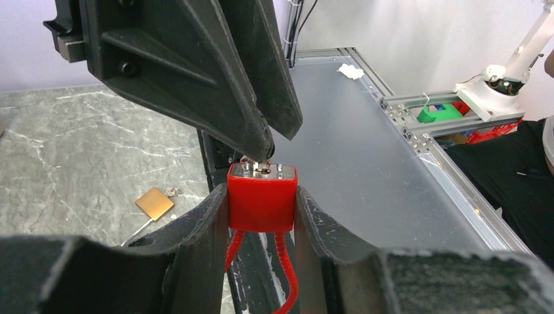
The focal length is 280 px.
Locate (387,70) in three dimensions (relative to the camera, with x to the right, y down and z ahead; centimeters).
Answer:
(55.9, -44.0, 140.8)

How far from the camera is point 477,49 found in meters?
1.611

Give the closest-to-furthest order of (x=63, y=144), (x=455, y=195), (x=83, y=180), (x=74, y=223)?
(x=74, y=223) < (x=83, y=180) < (x=63, y=144) < (x=455, y=195)

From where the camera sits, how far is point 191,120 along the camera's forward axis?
0.123m

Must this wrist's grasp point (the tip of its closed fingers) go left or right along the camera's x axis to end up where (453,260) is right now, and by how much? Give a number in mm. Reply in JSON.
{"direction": "right", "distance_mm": 27}

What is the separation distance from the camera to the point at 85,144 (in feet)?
1.971

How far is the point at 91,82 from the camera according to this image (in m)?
0.760

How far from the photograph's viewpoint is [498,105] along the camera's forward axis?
793 millimetres

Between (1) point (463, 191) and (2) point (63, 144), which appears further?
(1) point (463, 191)

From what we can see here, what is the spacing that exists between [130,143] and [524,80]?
1.038 meters

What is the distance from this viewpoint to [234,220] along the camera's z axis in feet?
0.448

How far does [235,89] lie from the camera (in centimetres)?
10.8

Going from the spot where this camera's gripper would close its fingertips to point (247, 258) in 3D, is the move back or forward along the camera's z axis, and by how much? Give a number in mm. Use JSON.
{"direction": "forward", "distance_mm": 340}

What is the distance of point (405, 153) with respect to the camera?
70.4 centimetres

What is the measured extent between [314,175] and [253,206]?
0.496m

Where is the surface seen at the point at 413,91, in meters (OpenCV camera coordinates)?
(0.814, -0.395, 1.659)

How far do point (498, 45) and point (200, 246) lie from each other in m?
2.168

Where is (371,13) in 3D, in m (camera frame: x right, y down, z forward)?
(0.371, -0.566, 1.092)

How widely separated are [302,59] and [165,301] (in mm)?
929

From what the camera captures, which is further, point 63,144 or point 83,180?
point 63,144

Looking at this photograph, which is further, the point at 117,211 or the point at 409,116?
the point at 409,116

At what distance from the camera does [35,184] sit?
0.528m

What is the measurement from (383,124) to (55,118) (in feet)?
2.648

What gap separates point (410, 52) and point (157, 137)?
129.2cm

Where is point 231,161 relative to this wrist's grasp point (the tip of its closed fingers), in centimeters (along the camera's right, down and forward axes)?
(-9.0, -1.1, 45.6)

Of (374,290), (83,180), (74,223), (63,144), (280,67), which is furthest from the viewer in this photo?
(63,144)

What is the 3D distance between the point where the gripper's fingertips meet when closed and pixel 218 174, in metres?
0.458
